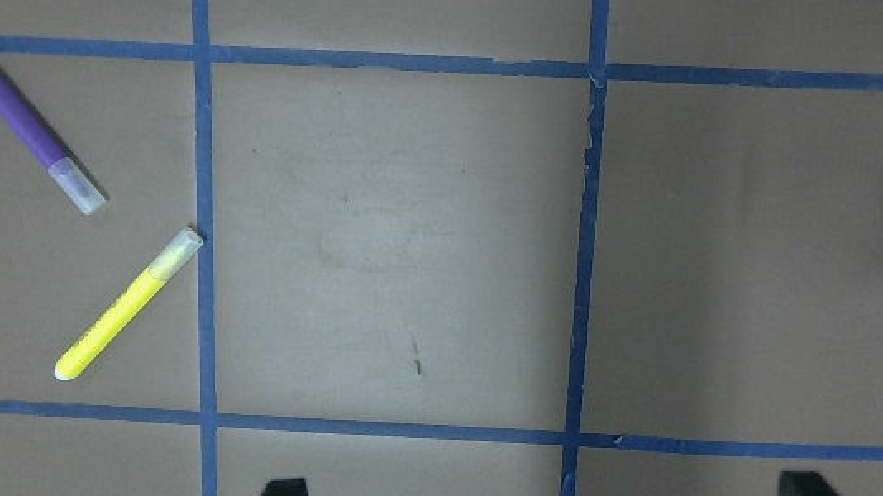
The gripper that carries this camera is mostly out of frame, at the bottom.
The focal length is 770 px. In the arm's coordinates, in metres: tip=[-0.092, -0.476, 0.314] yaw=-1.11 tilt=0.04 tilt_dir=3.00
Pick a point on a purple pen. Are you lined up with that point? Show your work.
Purple pen: at (22, 123)
Going straight down, the gripper lands at: (513, 232)
Offset right in the picture ~ -0.300 m
Offset up in the picture ~ 0.075 m
Picture right, in the arm's axes = (cos(yaw), sin(yaw)) = (cos(-1.11), sin(-1.11)) = (0.445, -0.896)
Picture up, in the arm's axes = (-sin(yaw), cos(yaw)) = (0.896, 0.445)
Move = offset right * picture right + offset up * picture up = -0.300 * (0.445, -0.896) + 0.075 * (0.896, 0.445) = (-0.066, 0.302) m
New position = tip + move = (-0.092, -0.476) + (-0.066, 0.302) = (-0.158, -0.174) m
Distance to move = sqrt((-0.066)**2 + 0.302**2) = 0.309 m
Lined up (within 0.02 m)? 0.309 >= 0.02, so no
